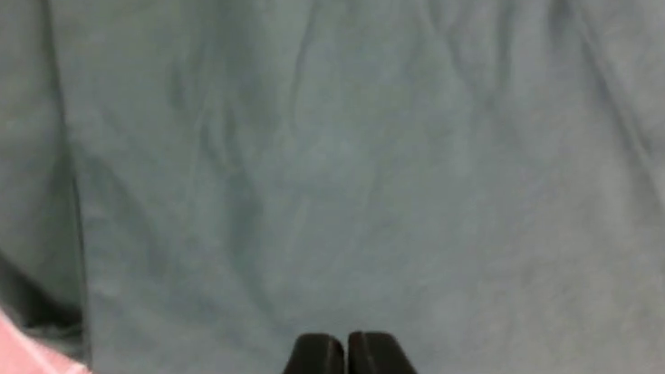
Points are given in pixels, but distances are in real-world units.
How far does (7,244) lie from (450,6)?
0.18m

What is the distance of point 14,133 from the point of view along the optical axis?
0.967 feet

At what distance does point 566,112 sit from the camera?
0.29 metres

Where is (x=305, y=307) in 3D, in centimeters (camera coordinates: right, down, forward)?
(-0.9, 4.3, 29.0)

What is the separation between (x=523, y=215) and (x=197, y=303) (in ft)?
0.39

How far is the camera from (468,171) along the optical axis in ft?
0.96

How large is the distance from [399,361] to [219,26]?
0.21 metres

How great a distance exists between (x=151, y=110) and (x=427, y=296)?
11.8 cm

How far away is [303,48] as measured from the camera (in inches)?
11.42

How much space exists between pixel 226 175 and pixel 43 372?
0.10 metres

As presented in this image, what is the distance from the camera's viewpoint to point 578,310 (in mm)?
292

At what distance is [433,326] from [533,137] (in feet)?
0.25

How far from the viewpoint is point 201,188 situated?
29.0 centimetres

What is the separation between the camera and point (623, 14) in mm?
293

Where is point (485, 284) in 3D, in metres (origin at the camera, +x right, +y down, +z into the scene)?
(0.054, 0.035, 0.291)

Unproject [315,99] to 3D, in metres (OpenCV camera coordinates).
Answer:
(-0.006, -0.031, 0.290)

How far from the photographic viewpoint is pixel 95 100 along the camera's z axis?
29.2 cm

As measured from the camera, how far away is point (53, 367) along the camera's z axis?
0.30m
